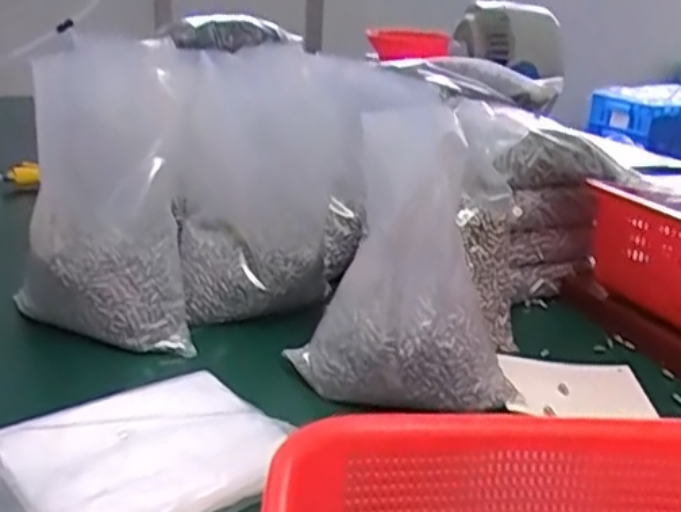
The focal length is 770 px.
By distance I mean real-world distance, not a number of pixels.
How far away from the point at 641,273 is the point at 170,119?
0.396 m

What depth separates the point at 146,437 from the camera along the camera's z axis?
18.77 inches

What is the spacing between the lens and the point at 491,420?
0.408 m

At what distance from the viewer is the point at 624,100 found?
7.994ft

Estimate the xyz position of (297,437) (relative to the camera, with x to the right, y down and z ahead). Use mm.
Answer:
(-21, 90, 383)

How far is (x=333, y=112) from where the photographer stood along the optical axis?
2.386 feet

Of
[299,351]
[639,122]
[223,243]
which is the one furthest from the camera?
[639,122]

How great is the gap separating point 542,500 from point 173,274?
1.117 ft

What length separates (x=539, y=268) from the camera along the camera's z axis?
72.9 cm

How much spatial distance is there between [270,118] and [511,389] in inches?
12.28

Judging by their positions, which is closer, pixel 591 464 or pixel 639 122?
pixel 591 464

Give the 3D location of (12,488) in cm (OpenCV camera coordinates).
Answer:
(-18.1, 12.8, 42.6)

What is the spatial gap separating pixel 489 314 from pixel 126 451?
302mm

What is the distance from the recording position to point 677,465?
403mm

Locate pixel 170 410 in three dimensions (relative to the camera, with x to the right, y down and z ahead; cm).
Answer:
(-11.2, 10.2, 50.8)

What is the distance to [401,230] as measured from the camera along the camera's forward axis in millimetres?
491

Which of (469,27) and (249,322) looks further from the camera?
(469,27)

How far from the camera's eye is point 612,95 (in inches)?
96.83

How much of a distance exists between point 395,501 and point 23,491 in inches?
8.09

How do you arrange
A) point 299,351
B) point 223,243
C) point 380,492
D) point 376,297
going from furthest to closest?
point 223,243
point 299,351
point 376,297
point 380,492

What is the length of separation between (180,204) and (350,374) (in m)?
0.220

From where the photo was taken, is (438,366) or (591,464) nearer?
(591,464)

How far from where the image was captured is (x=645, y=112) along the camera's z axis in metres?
2.389
